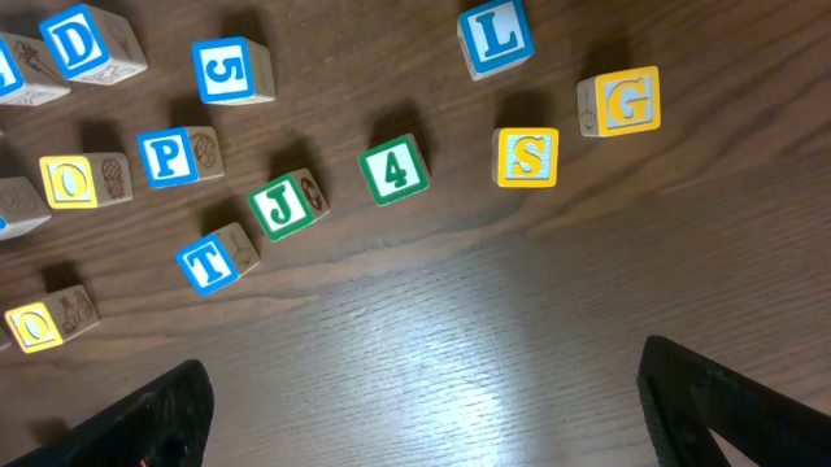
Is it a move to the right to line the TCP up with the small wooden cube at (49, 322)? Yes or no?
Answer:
no
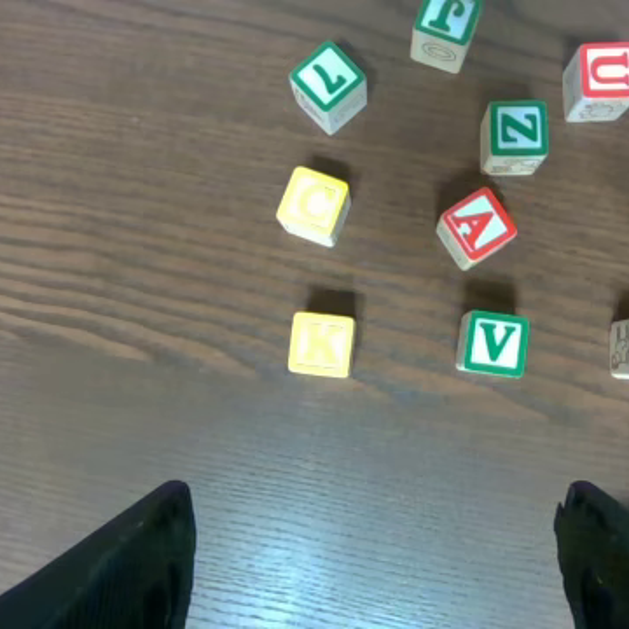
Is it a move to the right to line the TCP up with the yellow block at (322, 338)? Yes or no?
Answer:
no
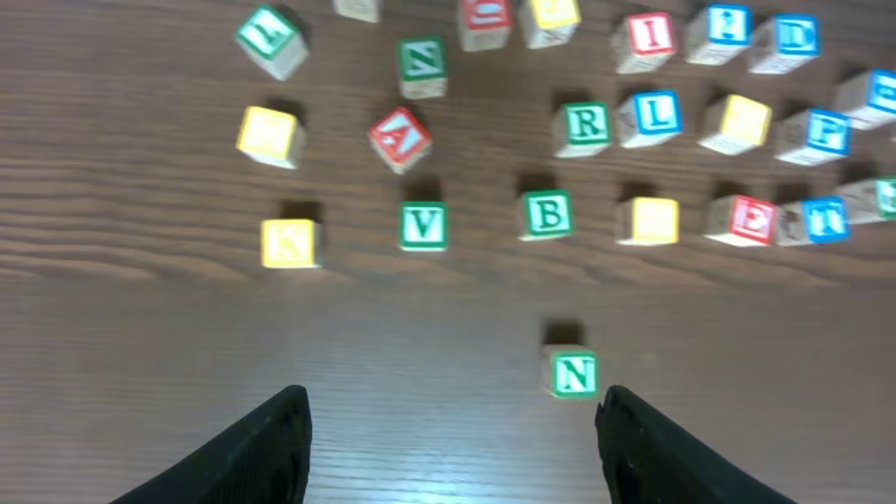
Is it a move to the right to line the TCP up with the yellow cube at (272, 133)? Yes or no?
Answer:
no
